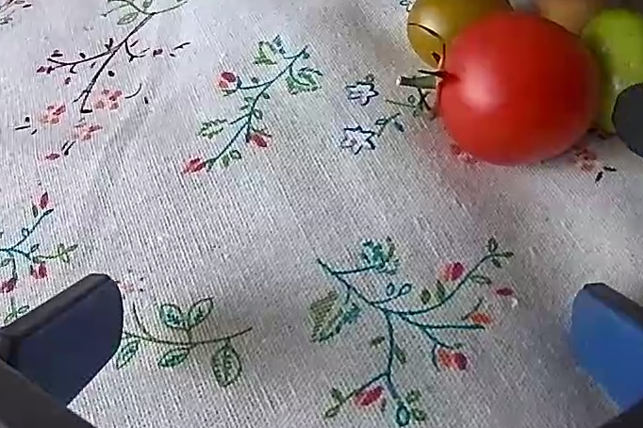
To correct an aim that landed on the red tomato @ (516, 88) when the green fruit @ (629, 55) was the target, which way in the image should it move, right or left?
right

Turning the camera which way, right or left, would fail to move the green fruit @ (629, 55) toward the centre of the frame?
left

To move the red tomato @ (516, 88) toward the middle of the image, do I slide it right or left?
left

